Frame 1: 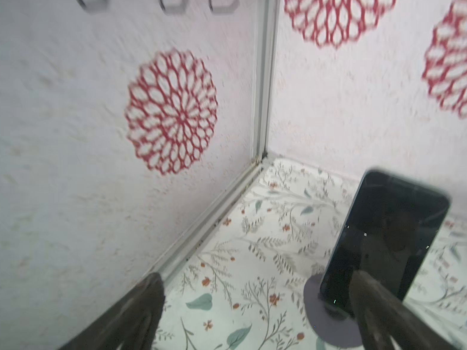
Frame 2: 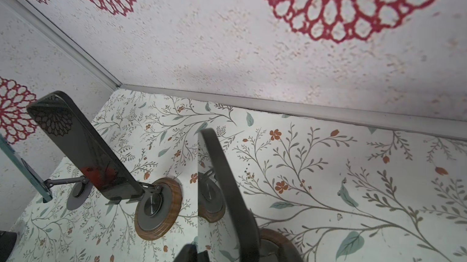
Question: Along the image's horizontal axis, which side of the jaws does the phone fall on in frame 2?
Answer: left

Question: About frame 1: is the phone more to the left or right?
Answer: right

